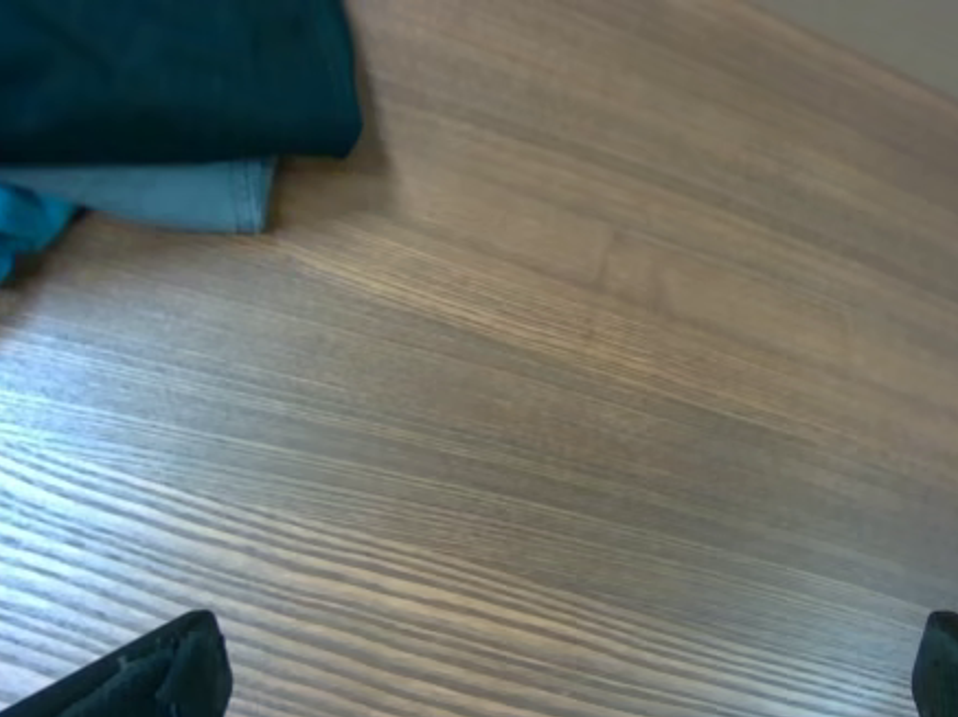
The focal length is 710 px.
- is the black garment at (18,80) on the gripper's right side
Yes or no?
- no
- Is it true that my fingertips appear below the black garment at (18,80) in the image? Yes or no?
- yes
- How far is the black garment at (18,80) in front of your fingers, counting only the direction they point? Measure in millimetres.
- around 213 millimetres
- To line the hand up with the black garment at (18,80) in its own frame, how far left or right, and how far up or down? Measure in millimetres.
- left by 206 millimetres, up by 63 millimetres
